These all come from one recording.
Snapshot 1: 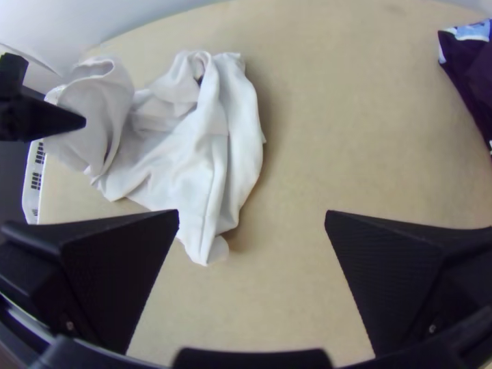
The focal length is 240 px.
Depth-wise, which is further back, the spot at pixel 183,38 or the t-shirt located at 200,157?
the spot at pixel 183,38
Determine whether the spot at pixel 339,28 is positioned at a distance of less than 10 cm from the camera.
no
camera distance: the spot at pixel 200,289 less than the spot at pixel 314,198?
no
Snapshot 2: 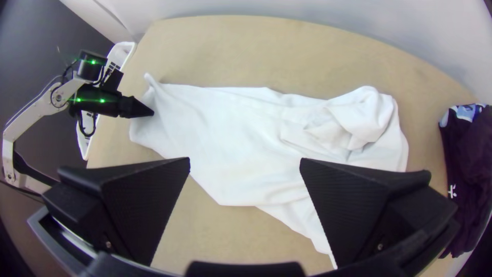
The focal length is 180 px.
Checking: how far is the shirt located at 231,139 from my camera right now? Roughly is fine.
30 cm
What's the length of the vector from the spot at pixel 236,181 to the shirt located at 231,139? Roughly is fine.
7 cm
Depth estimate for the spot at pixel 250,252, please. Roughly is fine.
23 cm
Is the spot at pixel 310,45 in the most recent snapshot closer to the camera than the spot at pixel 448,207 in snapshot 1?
no
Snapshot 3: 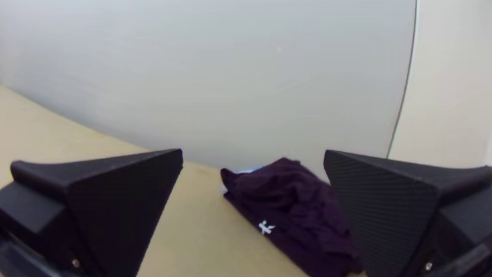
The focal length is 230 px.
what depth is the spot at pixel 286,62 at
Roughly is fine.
60 cm
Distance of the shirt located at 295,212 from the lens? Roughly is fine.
33 cm
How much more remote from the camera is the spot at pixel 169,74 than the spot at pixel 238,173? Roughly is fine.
13 cm
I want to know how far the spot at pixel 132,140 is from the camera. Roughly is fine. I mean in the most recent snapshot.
61 cm
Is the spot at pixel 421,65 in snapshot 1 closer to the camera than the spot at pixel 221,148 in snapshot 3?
yes
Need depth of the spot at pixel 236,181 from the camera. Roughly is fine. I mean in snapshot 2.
27 cm
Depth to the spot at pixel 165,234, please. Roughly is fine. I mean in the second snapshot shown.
29 cm
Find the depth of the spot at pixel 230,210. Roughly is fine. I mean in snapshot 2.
27 cm
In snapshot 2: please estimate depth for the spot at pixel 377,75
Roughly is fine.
25 cm
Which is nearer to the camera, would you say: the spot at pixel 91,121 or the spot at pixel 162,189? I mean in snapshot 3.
the spot at pixel 162,189
